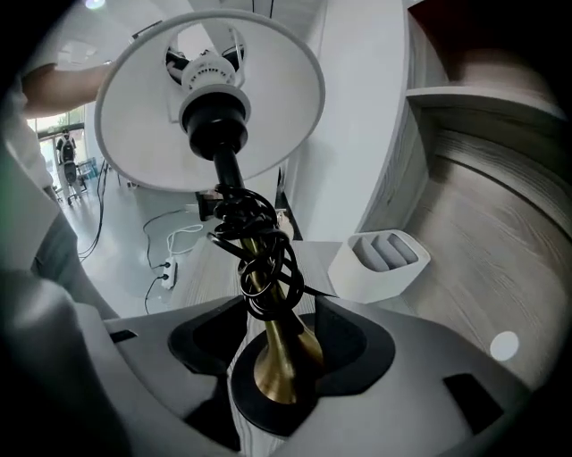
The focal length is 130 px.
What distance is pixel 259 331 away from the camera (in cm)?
15.1

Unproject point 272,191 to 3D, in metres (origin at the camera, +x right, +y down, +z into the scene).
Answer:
(-0.089, -0.231, 0.824)

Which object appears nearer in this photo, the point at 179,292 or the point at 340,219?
the point at 179,292

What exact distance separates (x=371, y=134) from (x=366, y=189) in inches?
7.21

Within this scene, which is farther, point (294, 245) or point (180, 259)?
point (180, 259)

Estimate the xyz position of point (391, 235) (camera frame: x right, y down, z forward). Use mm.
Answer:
(214, 14, 235)

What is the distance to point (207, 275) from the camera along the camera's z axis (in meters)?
0.205

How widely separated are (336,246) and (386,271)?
6.47 inches

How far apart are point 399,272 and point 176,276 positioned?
84.3 centimetres

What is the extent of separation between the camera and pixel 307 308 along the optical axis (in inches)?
7.25

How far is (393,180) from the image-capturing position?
0.182 meters

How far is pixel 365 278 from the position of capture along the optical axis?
0.172 meters

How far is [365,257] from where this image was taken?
210mm

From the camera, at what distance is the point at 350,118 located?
0.420m

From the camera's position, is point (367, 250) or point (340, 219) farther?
point (340, 219)

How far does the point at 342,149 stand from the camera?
497 mm

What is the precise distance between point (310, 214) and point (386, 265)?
27.53 inches
